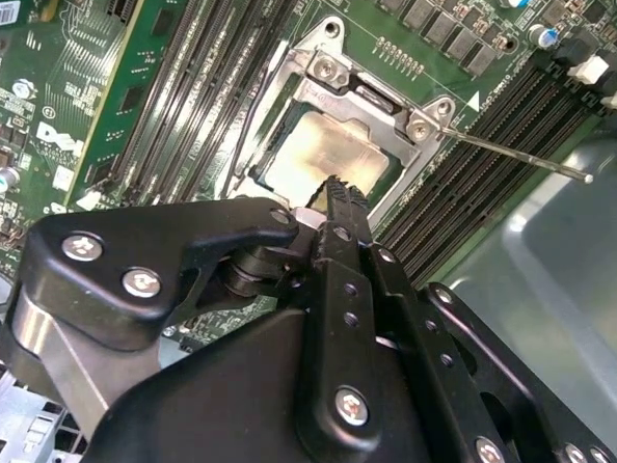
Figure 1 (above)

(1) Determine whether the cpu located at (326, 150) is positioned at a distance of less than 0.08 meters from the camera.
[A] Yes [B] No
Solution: [B] No
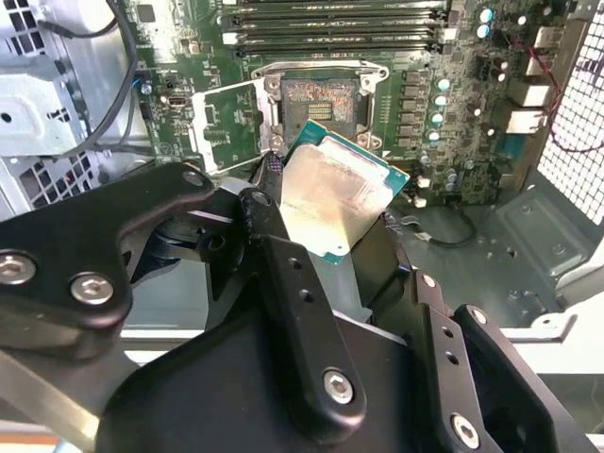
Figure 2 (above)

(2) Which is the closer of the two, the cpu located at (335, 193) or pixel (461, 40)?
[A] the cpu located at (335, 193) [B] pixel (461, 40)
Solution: [A] the cpu located at (335, 193)
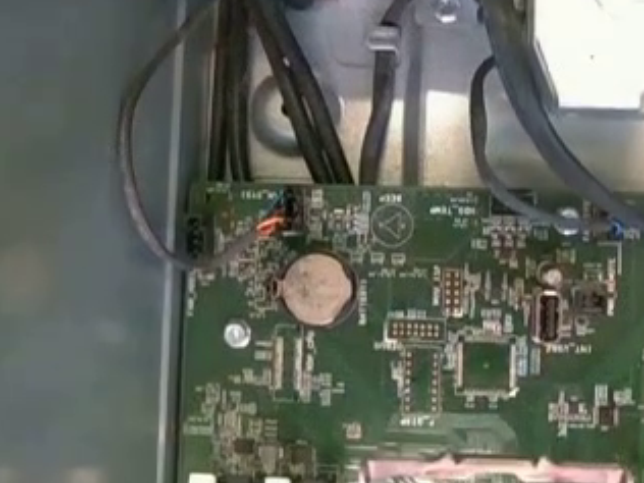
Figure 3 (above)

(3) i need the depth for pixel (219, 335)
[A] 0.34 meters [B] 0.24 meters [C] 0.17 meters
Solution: [B] 0.24 meters
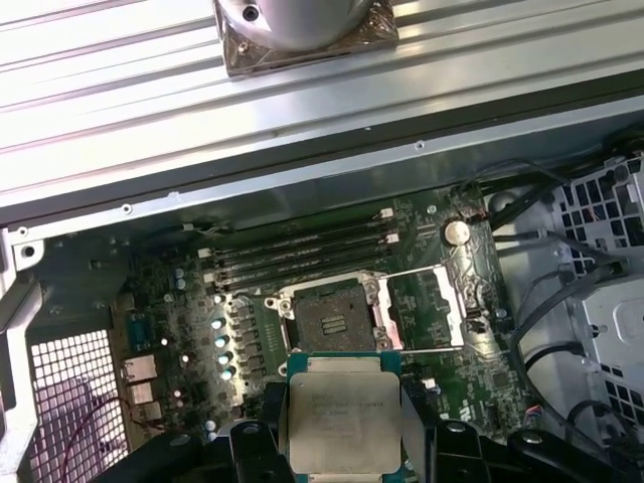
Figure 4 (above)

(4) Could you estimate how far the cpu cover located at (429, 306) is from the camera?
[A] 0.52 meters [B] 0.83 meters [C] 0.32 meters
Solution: [C] 0.32 meters
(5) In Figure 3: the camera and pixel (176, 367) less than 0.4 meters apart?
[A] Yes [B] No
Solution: [A] Yes
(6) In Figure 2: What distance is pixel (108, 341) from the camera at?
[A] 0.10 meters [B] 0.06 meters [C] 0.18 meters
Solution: [B] 0.06 meters
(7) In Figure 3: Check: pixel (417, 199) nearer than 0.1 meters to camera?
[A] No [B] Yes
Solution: [A] No
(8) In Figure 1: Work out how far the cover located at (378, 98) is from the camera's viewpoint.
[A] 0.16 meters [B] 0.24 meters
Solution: [A] 0.16 meters
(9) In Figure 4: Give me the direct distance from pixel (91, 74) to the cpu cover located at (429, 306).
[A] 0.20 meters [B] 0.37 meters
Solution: [B] 0.37 meters
